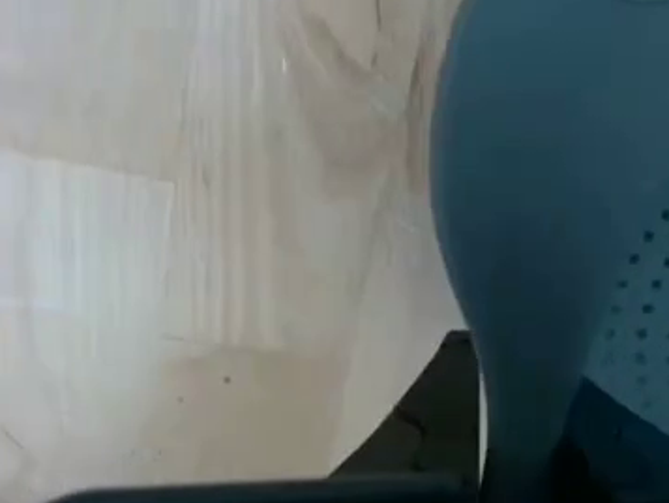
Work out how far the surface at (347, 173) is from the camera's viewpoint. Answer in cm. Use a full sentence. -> The z-distance from the camera to the surface at (347, 173) is 13.5 centimetres.
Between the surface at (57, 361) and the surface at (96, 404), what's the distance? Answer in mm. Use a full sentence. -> A string stretched from the surface at (57, 361) to the surface at (96, 404) would measure 14 millimetres.
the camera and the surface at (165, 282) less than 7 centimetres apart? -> nope
